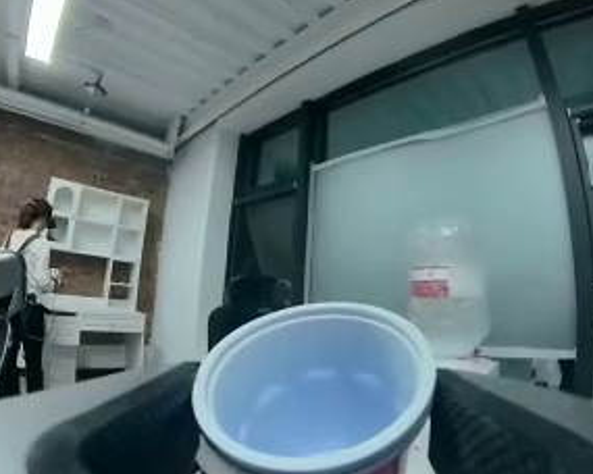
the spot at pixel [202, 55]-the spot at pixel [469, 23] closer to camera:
the spot at pixel [469, 23]
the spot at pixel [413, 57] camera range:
177 cm
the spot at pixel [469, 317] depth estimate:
88 cm
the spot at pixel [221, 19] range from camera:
188 cm
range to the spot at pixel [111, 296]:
293 cm
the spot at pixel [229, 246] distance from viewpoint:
286 cm
